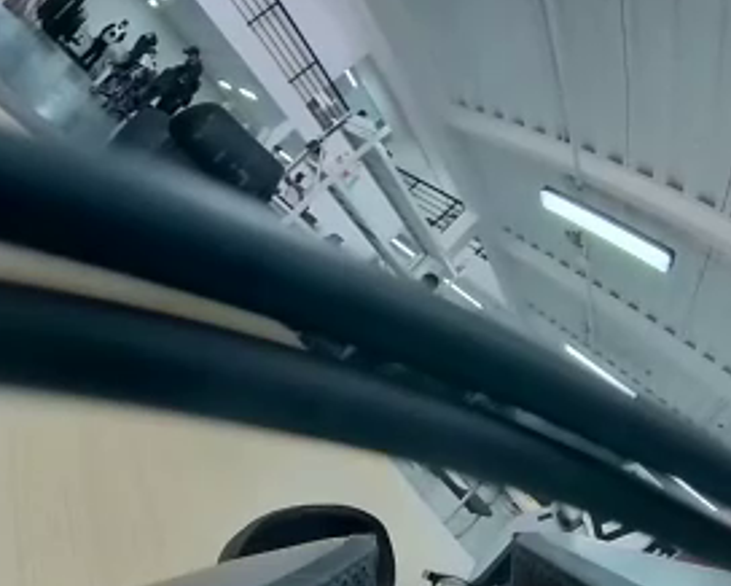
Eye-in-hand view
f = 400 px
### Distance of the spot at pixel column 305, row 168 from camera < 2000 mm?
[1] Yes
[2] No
2

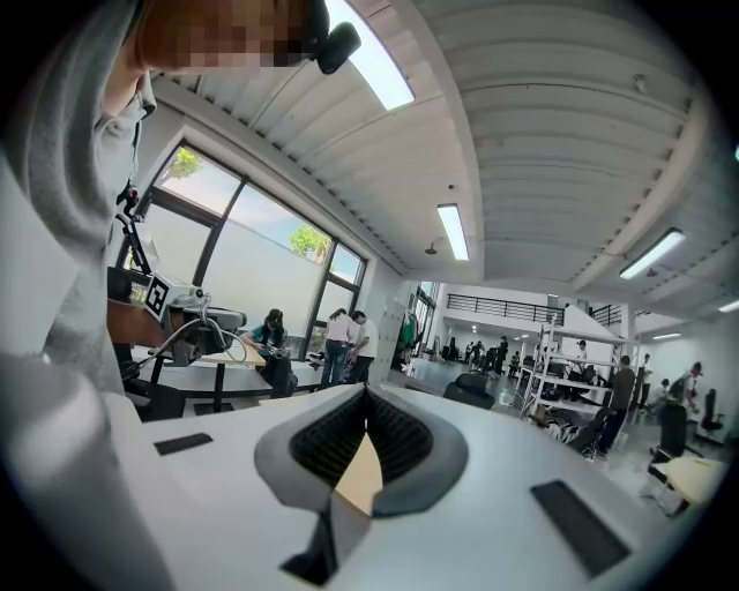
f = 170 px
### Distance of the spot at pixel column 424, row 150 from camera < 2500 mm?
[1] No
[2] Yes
2

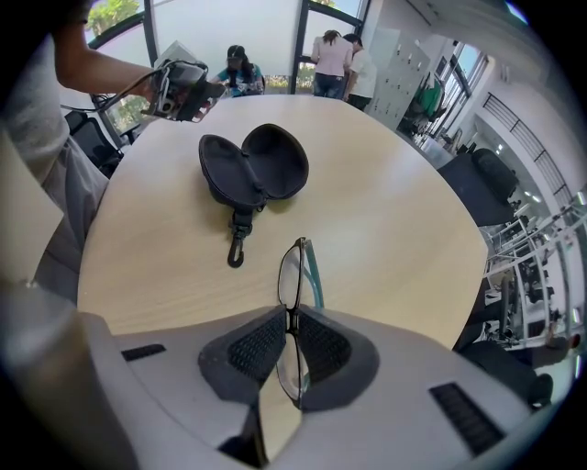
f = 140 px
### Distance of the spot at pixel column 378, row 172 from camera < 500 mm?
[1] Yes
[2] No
1

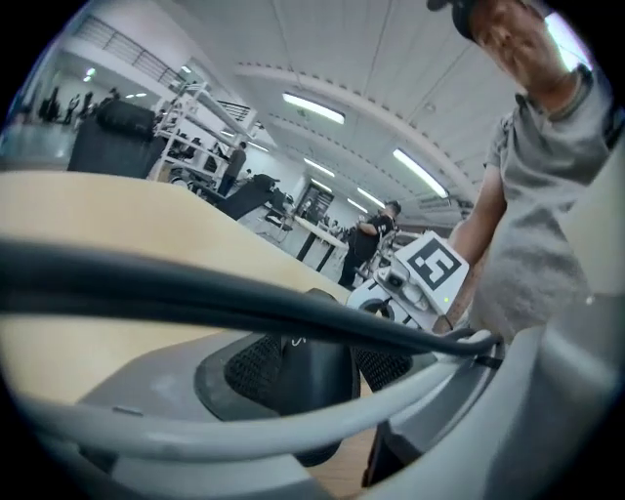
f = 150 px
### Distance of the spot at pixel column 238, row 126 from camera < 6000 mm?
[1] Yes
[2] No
1

